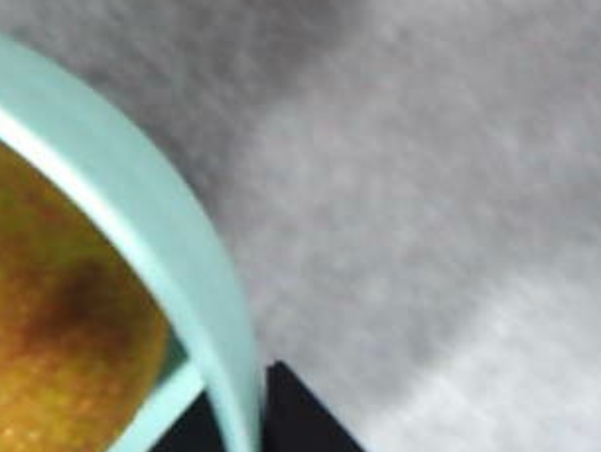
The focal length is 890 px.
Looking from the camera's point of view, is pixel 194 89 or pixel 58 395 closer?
pixel 58 395

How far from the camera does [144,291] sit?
0.128 m

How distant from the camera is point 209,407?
10.8 cm

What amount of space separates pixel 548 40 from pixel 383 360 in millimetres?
61

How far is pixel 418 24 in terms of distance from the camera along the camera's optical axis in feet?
0.429

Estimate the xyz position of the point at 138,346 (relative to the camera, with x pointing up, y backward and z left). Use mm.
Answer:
(-17, -126, 23)

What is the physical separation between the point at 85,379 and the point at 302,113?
0.052 metres

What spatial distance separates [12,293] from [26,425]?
0.058 ft

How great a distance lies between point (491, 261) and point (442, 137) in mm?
23

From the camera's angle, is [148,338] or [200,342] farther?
[148,338]

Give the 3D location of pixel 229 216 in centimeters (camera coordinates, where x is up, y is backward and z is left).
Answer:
(0.2, -14.9, 1.2)

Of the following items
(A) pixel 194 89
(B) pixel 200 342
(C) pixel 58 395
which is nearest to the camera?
(B) pixel 200 342

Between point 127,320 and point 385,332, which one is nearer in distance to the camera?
point 127,320

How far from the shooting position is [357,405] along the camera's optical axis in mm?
161

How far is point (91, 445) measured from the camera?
0.407 ft

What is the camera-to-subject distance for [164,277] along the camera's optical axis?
88mm

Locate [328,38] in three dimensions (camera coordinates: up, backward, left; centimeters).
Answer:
(2.8, -13.4, -0.4)

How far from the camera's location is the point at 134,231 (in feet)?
0.285

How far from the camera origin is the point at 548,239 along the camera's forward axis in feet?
0.466

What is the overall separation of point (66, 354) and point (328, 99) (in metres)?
0.055

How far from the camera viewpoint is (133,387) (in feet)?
0.414

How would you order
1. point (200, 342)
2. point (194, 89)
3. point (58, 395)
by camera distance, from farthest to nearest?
point (194, 89), point (58, 395), point (200, 342)
